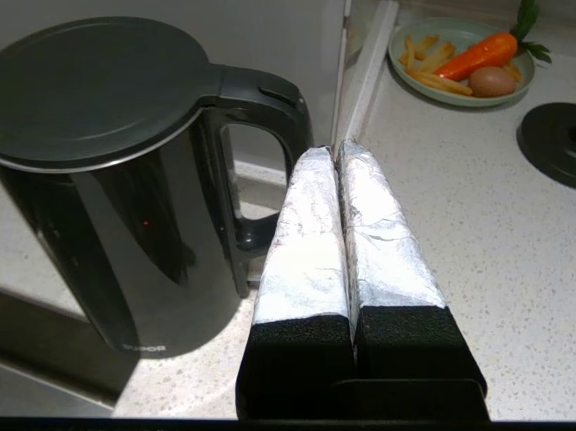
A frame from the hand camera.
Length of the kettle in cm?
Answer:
Estimated 22.8 cm.
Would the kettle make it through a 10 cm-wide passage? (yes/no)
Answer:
no
